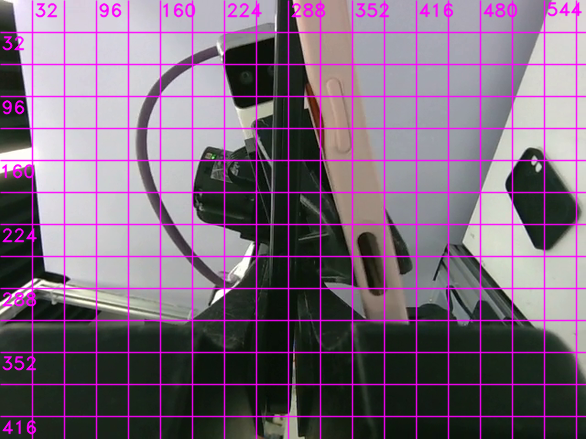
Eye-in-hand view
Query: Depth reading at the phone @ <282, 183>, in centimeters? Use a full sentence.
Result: In this image, the depth of the phone @ <282, 183> is roughly 10.4cm.
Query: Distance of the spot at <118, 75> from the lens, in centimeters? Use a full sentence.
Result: The spot at <118, 75> sits 67.8cm from the camera.
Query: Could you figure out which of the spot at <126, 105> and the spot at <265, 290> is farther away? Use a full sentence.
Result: For the spot at <126, 105> versus the spot at <265, 290>, the deeper object is the spot at <126, 105>.
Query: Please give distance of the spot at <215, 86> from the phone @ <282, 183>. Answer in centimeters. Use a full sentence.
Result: The phone @ <282, 183> lies at a distance from the spot at <215, 86> of about 62.7cm.
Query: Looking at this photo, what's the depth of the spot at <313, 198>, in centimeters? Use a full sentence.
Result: The camera sees the spot at <313, 198> at a depth of 17.6cm.
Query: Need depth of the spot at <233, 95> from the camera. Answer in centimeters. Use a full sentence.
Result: Along the camera's viewing axis, the spot at <233, 95> is 23.7cm out.
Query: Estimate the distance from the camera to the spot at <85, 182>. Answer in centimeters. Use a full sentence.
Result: The spot at <85, 182> lies at roughly 76.5cm from the camera.
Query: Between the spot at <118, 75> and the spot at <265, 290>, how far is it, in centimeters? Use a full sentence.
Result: The Euclidean distance from the spot at <265, 290> to the spot at <118, 75> measures 71.9cm.
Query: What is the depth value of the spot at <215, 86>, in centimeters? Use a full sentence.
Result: Measured from the camera, the spot at <215, 86> is 66.8cm away.
